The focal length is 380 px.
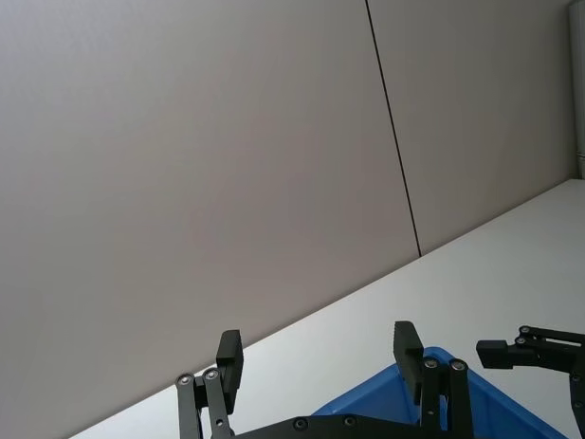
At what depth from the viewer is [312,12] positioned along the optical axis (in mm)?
532

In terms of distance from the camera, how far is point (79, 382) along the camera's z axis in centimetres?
50.4

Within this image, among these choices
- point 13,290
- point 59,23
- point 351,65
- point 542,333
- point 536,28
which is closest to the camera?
point 542,333

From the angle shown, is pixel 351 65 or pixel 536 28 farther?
pixel 536 28

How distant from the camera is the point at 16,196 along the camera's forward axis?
440mm

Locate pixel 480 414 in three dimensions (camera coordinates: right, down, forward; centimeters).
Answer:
(16.4, 17.1, 32.5)

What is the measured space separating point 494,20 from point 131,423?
2.834 ft

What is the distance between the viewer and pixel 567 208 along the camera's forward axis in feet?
2.25

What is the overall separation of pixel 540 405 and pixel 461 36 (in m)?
0.57

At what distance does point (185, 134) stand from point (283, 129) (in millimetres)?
140

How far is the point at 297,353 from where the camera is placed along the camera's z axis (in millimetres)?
531

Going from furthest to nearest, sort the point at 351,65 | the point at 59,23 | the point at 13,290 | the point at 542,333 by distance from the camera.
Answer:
the point at 351,65 > the point at 13,290 > the point at 59,23 > the point at 542,333

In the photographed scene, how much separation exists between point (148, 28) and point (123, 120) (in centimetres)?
11.8

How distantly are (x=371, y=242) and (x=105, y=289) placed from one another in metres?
0.41

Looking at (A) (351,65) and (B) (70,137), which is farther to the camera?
(A) (351,65)

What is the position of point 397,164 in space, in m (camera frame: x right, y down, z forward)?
(0.181, -0.094, 0.637)

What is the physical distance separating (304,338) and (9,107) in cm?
47.5

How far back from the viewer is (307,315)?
0.62m

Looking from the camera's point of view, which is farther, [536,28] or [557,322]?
[536,28]

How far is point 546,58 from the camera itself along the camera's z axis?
717 mm

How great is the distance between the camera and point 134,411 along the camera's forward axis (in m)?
0.51

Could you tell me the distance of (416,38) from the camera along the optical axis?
603 millimetres

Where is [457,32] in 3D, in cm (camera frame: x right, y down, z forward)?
(28.4, -32.2, 62.9)
